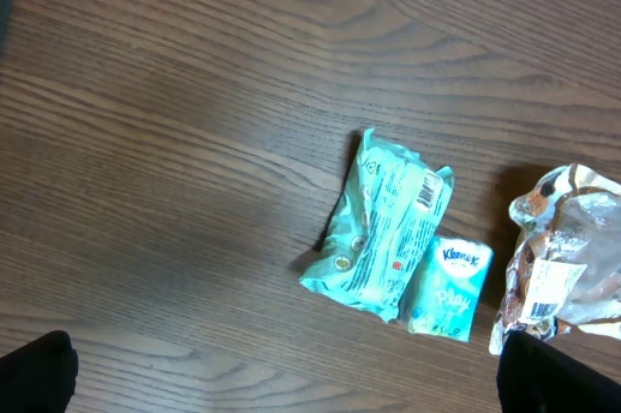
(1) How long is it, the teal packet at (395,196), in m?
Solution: 0.120
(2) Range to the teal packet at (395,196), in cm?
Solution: 27.2
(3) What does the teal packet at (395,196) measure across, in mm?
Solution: 68
